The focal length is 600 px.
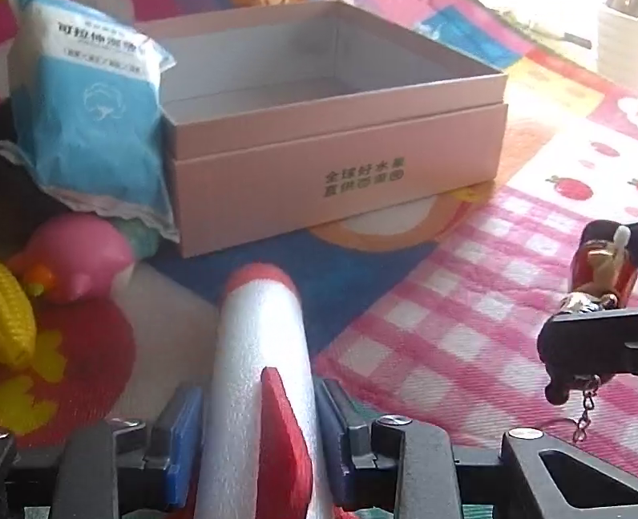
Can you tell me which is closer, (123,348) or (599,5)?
(123,348)

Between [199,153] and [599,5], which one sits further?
[599,5]

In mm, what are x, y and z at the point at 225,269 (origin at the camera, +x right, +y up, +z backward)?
(-43, -4, -273)

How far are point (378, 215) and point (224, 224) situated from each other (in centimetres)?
8.5

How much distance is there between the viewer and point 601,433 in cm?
19.8

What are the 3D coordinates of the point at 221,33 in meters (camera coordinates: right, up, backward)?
(-0.069, 0.167, -0.417)

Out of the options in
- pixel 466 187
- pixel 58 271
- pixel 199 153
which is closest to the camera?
pixel 58 271

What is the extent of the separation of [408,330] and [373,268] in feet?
0.14

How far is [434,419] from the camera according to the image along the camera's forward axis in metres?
0.21

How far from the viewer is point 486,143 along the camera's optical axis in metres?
0.34

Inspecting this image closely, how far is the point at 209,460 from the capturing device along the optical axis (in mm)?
117

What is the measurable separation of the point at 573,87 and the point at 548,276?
13.88 inches

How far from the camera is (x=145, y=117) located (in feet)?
0.80

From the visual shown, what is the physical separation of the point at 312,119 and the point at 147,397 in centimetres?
14.3

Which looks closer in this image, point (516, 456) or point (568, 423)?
point (516, 456)

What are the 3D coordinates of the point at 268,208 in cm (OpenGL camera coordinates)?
(-2.4, 2.4, -28.2)

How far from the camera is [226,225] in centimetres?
27.7

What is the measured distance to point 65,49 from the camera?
0.742ft

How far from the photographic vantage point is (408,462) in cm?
9.0

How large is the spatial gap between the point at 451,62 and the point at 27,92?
0.25 meters

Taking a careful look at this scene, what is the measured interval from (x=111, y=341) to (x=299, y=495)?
153 millimetres

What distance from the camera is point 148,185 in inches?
9.70

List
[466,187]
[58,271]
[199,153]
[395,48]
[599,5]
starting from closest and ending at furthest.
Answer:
[58,271] → [199,153] → [466,187] → [395,48] → [599,5]
